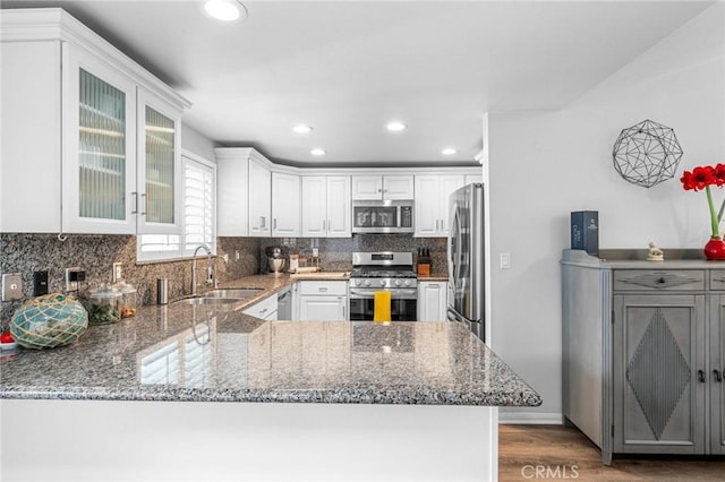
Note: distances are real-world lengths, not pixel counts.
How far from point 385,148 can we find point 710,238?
8.91 ft

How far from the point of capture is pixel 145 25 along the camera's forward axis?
166 centimetres

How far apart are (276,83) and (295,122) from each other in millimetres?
798

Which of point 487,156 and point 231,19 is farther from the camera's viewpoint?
point 487,156

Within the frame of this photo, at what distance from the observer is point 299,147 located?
13.0 feet

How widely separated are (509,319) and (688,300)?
107 cm

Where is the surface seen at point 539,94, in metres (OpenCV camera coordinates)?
(1.17, -0.97, 2.55)

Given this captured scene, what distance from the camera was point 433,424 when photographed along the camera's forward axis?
3.88ft

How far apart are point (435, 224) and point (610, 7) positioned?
3193 millimetres

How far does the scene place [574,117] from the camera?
9.48ft

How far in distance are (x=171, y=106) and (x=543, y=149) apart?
2.54m

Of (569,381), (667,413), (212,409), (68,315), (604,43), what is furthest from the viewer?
(569,381)

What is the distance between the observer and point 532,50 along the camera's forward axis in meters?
1.91

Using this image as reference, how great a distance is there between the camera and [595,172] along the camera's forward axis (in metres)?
2.88

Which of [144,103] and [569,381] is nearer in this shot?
[144,103]

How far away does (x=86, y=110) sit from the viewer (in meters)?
1.52

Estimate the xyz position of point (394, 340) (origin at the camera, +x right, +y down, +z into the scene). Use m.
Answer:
(0.13, 0.41, 1.61)

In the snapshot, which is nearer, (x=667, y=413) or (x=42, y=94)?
(x=42, y=94)

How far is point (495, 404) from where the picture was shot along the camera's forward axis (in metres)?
1.05

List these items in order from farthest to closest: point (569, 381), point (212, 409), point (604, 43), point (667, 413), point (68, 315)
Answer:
point (569, 381) → point (667, 413) → point (604, 43) → point (68, 315) → point (212, 409)

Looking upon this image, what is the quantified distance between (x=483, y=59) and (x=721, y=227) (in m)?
2.34

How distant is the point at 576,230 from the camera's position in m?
2.71

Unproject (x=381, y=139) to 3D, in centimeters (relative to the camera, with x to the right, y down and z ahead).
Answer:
(18, -95, 364)
